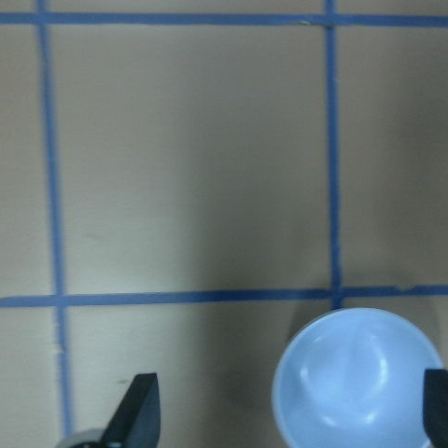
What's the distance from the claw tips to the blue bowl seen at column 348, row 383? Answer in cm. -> 25
